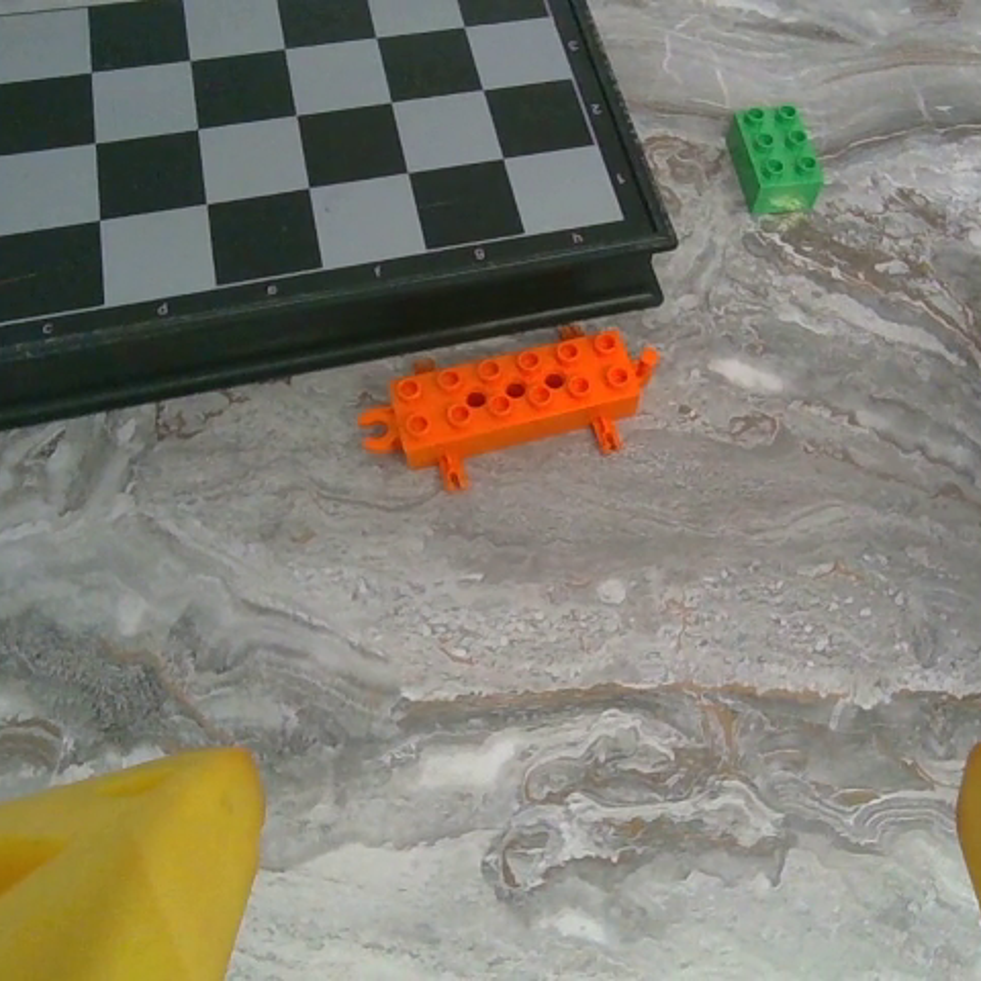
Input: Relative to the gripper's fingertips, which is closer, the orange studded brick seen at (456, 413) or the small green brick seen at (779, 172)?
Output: orange studded brick
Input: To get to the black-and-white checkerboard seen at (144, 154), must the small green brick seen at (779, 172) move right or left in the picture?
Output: left
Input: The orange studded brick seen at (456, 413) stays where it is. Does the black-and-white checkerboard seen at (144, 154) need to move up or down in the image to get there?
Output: down
